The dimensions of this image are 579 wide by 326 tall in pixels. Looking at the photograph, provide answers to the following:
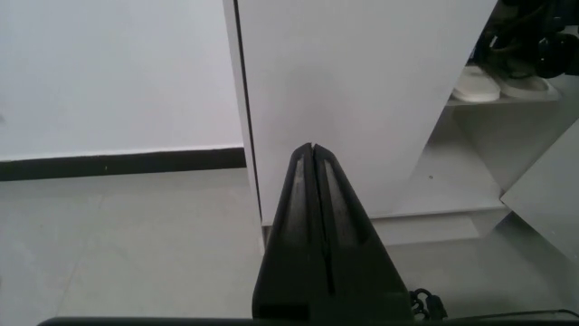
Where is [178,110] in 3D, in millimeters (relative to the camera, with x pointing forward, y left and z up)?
(537, 200, 103)

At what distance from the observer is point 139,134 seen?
570 millimetres

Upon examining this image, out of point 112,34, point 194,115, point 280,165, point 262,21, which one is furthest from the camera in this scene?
point 194,115

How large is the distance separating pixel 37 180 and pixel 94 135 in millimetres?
196

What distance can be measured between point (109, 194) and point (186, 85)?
29.6 cm

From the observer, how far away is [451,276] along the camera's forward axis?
52.4 centimetres

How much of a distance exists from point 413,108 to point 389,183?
123mm

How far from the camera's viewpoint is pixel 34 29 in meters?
0.424

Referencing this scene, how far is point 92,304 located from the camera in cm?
48.0

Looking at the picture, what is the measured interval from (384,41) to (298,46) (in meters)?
0.071

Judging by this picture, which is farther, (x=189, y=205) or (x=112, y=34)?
(x=189, y=205)

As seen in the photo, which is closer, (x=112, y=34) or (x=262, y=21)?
(x=262, y=21)

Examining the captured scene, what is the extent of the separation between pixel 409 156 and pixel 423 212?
15.4 cm

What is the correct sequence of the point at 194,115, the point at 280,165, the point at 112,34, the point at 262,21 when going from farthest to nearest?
1. the point at 194,115
2. the point at 112,34
3. the point at 280,165
4. the point at 262,21

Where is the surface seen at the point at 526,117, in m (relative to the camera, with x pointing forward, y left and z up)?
(0.426, -0.352, 0.072)

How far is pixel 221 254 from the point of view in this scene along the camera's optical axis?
0.537 m

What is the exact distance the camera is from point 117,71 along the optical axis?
1.565 feet

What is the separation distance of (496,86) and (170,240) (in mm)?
568

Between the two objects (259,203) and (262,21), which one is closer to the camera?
(262,21)

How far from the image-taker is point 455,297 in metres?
0.501

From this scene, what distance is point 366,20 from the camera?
228mm

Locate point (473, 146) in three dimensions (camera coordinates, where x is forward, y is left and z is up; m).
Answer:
(0.532, -0.341, 0.037)

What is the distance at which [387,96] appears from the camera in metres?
0.283
